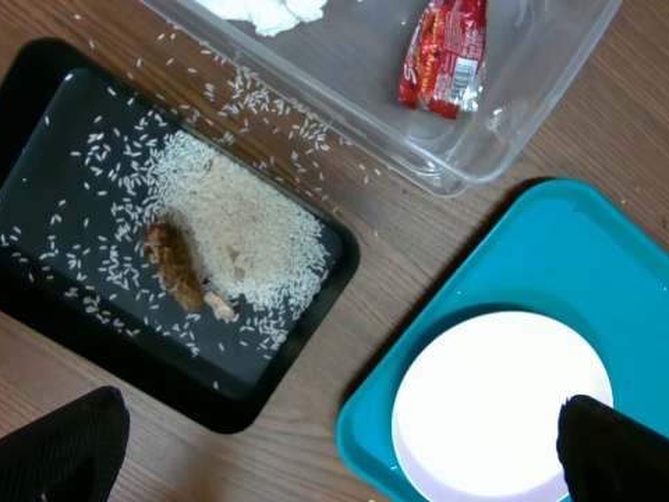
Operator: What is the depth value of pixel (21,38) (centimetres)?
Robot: ~33.3 centimetres
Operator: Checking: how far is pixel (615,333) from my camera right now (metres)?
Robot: ~0.383 metres
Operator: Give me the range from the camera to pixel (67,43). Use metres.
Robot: ~0.330 metres
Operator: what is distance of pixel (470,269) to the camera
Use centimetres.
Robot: ~36.7 centimetres
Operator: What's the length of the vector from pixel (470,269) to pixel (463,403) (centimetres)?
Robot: ~11.7 centimetres
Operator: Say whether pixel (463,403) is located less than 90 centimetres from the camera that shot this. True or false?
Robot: true
